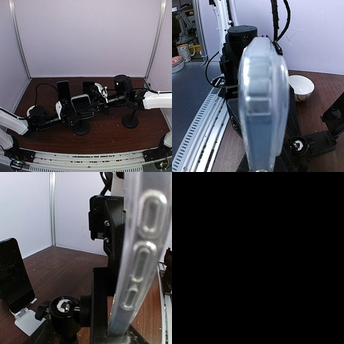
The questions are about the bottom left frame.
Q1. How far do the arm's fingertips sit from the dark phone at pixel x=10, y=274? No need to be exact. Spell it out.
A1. one hundred eighty-seven millimetres

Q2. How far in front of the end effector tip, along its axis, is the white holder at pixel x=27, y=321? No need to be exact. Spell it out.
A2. one hundred twenty-two millimetres

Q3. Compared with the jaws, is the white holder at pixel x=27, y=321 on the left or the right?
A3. left

